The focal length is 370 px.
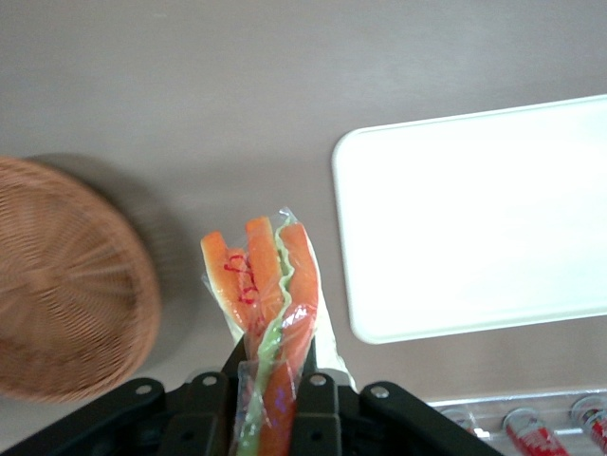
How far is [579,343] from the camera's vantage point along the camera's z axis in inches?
18.96

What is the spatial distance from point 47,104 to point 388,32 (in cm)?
36.3

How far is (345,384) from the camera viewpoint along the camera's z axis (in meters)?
0.126

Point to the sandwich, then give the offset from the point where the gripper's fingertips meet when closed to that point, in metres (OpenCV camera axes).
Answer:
(270, 304), offset (-0.002, -0.025, -0.021)

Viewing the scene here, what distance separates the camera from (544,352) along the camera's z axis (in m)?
0.486

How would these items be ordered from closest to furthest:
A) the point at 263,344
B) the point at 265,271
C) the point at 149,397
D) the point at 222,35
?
the point at 149,397, the point at 263,344, the point at 265,271, the point at 222,35

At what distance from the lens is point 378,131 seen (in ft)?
1.303

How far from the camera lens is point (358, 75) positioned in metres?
0.381

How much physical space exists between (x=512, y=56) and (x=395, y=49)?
0.121 meters

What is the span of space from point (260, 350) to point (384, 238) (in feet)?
1.073

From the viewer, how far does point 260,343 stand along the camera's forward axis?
5.22 inches

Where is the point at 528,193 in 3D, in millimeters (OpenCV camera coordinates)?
(255, -45, 419)

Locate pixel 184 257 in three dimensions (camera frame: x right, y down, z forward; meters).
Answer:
(-0.146, 0.030, 0.442)

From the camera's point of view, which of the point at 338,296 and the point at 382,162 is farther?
the point at 338,296

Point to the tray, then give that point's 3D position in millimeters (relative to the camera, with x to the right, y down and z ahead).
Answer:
(484, 218), at (208, -16, 428)

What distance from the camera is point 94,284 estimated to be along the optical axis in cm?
43.8

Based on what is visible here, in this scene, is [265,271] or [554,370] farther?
[554,370]

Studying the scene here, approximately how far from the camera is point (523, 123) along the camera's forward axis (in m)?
0.395

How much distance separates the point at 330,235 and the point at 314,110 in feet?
0.462

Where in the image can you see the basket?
[66,294]
